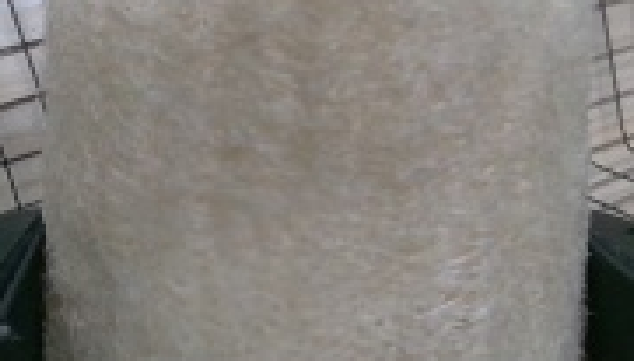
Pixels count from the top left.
how far away is pixel (103, 8) from the camera in this shot
about 7.1cm

Please determine how far apart pixel (103, 8) and pixel (404, 15) are.
about 2.8cm

Depth reading at pixel (572, 173)?
about 8.2cm

